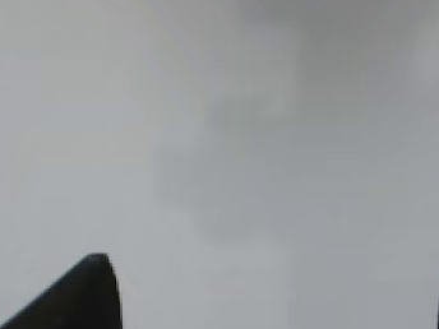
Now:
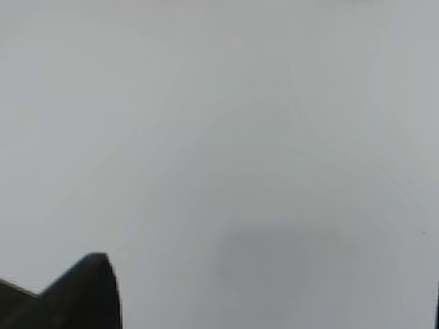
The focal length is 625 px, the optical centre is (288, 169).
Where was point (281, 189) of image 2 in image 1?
[316, 244]
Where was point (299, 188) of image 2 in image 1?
[341, 242]
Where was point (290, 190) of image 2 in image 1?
[328, 246]
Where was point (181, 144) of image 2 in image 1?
[173, 179]
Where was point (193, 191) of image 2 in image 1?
[194, 251]
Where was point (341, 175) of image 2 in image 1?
[401, 220]
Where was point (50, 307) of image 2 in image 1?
on the gripper
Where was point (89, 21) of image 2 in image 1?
out of view
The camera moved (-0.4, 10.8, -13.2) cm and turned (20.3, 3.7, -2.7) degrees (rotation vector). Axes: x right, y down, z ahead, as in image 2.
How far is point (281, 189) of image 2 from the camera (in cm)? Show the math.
In image 1: (316, 244)
Lens distortion: small
Without the rotation = (316, 244) rotated by (-20.3, -3.7, 2.7) degrees = (266, 490)
Disparity in y = 490 − 189 = 301 px
Pixels from centre = 490 − 169 = 321 px
Depth = (focal length × move down − pixels from centre × move ahead) ÷ disparity = (625 × 10.8 − 321 × (-13.2)) ÷ 301 = (6750 − (-4237.2)) ÷ 301 = 10987.2 ÷ 301 = 36.5 cm
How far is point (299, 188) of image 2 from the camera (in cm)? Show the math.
In image 1: (341, 242)
Lens distortion: small
Without the rotation = (341, 242) rotated by (-20.3, -3.7, 2.7) degrees = (294, 488)
Disparity in y = 488 − 188 = 300 px
Pixels from centre = 488 − 169 = 319 px
Depth = (focal length × move down − pixels from centre × move ahead) ÷ disparity = (625 × 10.8 − 319 × (-13.2)) ÷ 300 = (6750 − (-4210.8)) ÷ 300 = 10960.8 ÷ 300 = 36.5 cm
